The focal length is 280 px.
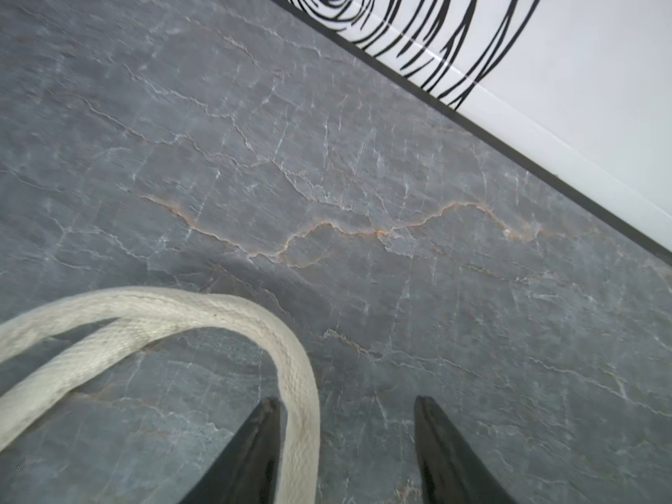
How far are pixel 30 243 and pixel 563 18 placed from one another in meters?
0.335

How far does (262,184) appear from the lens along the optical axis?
0.176m

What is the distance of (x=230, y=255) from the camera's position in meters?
0.159

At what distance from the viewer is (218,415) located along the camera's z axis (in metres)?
0.135

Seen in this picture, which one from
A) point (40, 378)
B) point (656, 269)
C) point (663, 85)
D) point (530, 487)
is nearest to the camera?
point (40, 378)

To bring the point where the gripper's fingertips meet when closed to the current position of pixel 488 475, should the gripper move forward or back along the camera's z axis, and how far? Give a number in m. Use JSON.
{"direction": "back", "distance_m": 0.033}

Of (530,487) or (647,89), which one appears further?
(647,89)

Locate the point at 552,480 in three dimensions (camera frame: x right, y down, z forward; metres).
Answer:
(0.121, 0.118, 0.151)

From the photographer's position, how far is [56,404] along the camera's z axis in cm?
12.7

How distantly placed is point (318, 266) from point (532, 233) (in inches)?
6.32

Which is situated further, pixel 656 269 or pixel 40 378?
pixel 656 269

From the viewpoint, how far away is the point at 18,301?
136 mm

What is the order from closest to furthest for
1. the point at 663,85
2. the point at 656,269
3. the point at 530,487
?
the point at 530,487
the point at 663,85
the point at 656,269

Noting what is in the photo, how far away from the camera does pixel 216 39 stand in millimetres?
204

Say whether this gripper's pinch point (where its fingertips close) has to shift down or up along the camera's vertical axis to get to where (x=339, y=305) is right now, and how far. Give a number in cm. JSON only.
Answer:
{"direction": "up", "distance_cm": 2.2}

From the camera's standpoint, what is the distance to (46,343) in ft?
0.436

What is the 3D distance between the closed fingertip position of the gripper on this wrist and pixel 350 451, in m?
0.061

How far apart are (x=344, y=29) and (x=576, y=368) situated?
0.308 m

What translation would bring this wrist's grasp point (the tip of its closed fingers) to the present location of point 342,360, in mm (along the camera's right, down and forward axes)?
(-1, 4, 57)

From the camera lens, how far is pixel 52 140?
16.2cm

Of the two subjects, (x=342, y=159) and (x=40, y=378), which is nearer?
(x=40, y=378)

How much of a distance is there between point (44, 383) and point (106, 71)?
167 mm

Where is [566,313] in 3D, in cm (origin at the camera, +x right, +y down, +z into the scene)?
(15.8, 3.9, 18.6)

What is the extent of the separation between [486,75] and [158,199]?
257 mm

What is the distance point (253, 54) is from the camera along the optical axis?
20.6 centimetres

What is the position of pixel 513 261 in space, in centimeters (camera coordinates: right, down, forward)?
(12.4, 0.6, 19.1)

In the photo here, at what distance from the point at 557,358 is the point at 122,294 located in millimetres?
247
